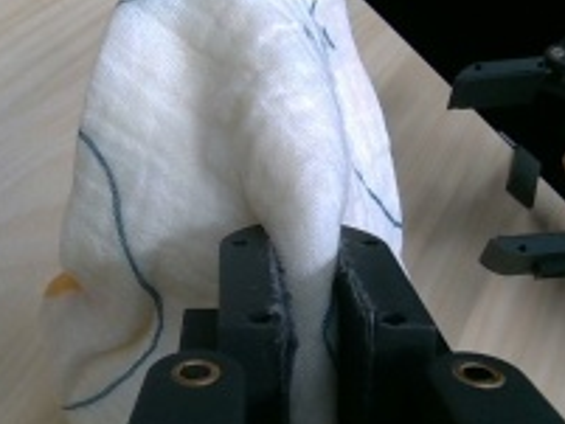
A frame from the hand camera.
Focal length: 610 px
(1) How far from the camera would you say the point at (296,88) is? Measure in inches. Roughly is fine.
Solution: around 4 in
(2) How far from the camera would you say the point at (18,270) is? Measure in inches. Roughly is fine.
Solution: around 8 in
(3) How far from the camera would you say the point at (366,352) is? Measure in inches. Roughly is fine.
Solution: around 3 in
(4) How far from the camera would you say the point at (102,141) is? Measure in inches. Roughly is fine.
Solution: around 5 in
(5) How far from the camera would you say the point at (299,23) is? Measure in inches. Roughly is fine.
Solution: around 5 in
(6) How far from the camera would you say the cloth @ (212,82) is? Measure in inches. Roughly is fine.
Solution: around 5 in
